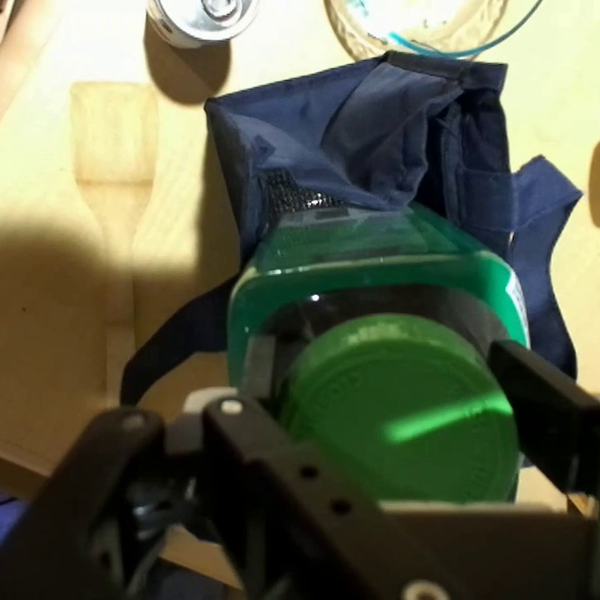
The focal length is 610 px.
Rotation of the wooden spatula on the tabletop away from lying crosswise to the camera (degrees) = 83
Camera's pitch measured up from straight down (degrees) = 26
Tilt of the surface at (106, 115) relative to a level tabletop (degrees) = 4
